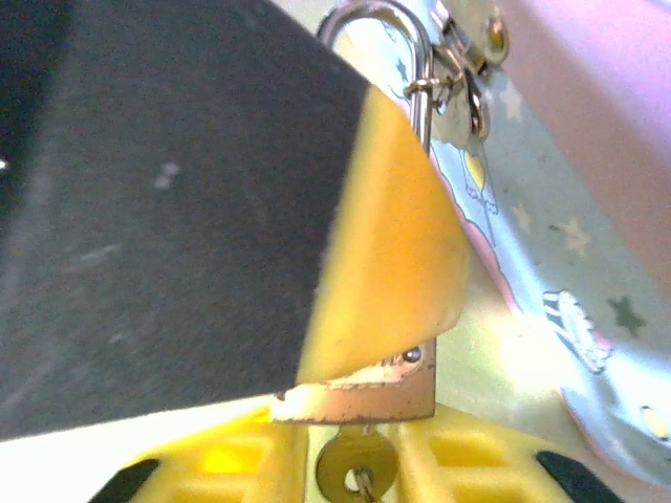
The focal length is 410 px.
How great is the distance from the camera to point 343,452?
0.257 ft

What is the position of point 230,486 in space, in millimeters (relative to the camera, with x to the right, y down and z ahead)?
(-16, 34, 58)

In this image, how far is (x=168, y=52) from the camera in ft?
0.13

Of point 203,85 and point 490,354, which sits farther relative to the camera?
point 490,354

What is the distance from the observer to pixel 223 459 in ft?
0.24

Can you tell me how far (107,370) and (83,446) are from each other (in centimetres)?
9.8

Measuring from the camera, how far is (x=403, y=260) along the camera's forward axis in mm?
50

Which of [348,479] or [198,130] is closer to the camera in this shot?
[198,130]

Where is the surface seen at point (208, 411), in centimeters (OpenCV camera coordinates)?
(-3.6, 4.3, 11.1)

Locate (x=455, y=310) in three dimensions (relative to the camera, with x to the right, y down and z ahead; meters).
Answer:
(0.019, 0.009, 0.065)

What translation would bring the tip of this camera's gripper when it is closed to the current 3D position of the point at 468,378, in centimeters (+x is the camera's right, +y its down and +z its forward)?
(3.2, -0.4, 1.2)

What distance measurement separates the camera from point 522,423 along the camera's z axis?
0.10 meters

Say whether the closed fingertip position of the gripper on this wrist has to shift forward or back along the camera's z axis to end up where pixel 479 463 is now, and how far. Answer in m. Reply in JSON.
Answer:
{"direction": "back", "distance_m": 0.022}

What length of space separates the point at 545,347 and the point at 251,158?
9.3cm

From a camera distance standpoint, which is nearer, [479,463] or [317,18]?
[479,463]

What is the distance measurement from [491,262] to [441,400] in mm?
40

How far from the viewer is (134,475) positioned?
0.197 ft

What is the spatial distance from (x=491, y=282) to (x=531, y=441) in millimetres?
52

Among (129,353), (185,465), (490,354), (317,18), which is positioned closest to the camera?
(129,353)

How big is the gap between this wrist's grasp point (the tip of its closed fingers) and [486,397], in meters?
0.04

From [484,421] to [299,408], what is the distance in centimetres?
3.4

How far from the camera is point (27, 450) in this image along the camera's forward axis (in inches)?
4.56

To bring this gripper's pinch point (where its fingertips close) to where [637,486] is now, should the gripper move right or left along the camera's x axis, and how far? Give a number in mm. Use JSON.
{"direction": "right", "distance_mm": 66}

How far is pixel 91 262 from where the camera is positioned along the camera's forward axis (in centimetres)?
3.9

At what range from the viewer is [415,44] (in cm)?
8.2

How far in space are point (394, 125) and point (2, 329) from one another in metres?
0.04

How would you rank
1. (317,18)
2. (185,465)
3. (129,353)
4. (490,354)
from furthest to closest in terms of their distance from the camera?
(317,18), (490,354), (185,465), (129,353)
